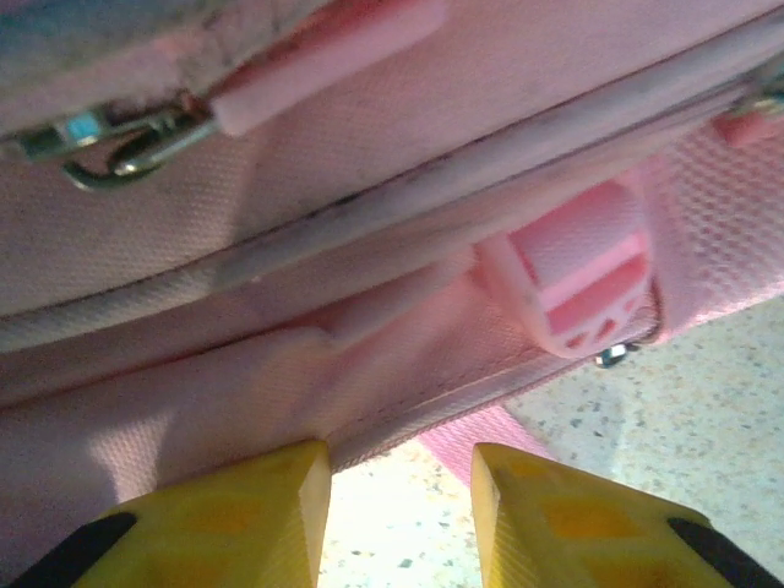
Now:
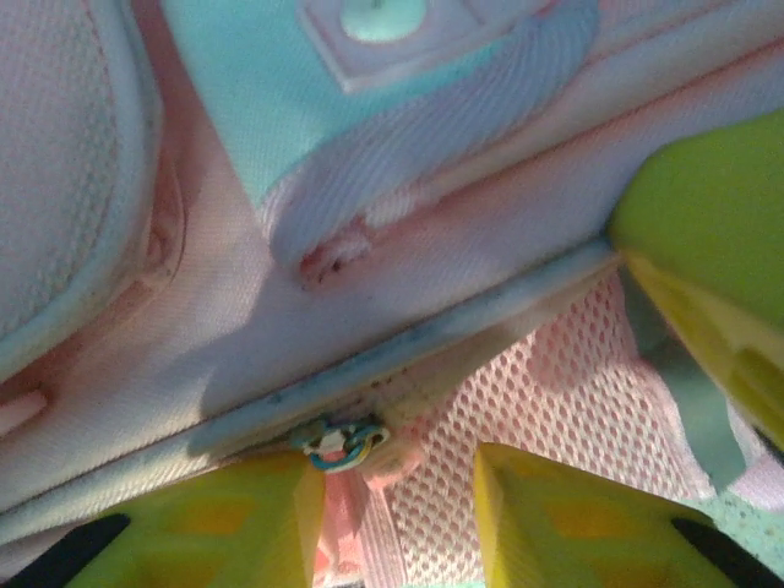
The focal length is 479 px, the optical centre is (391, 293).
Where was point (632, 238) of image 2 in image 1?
moved
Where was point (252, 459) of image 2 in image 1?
on the gripper
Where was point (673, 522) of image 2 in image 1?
on the gripper
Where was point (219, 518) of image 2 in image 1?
on the gripper
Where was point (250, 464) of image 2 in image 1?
on the gripper
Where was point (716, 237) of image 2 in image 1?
out of view
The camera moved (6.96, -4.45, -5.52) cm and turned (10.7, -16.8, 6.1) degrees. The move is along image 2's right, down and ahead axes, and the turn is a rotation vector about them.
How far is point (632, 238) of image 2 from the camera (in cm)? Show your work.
Same point in image 1: it moved, so can't triangulate
Depth ≈ 6.3 cm
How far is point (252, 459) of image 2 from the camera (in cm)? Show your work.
Same point in image 1: it moves with the camera, so can't triangulate
Depth ≈ 8.1 cm
